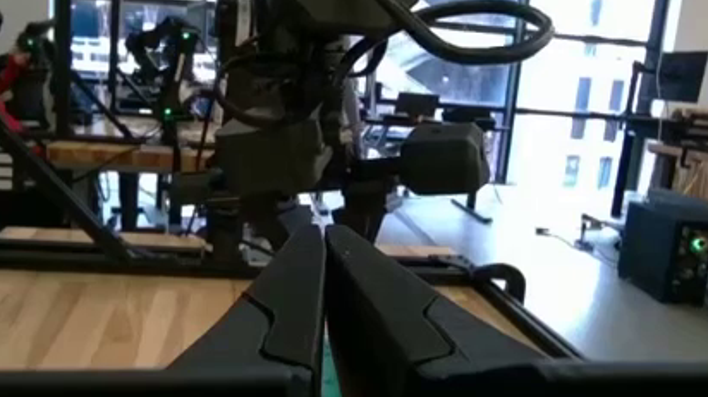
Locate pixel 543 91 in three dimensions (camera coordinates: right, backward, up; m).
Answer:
(1.585, -4.925, 0.911)

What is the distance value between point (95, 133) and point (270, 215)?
1.676 metres

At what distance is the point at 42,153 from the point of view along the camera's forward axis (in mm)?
1526

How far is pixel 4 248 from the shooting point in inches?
28.19

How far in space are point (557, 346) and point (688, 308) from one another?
113.25 inches

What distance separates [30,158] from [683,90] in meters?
4.048

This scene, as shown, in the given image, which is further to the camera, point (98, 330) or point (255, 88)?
point (98, 330)

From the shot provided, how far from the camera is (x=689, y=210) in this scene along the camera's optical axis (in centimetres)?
317.8

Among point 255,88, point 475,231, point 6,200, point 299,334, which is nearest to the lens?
point 299,334

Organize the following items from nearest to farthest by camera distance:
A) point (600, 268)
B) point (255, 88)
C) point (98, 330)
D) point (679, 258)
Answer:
point (255, 88)
point (98, 330)
point (679, 258)
point (600, 268)

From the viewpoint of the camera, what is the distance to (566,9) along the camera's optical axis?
15.765ft

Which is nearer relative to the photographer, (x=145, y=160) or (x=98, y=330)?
(x=98, y=330)

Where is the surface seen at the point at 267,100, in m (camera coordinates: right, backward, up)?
(-0.049, -0.306, 0.055)

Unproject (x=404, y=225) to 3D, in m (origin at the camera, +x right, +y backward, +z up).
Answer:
(0.319, -3.804, -0.174)

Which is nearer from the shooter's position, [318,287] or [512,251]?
[318,287]

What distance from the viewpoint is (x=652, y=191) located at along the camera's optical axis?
3555 mm

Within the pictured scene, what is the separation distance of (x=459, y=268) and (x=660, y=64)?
11.867 feet

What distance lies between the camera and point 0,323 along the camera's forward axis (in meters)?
0.565

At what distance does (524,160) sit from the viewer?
16.379 feet

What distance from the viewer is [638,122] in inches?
156.58

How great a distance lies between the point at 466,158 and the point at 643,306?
3.128m

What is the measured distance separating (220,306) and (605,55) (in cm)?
502.2

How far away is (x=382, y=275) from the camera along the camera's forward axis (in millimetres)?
82
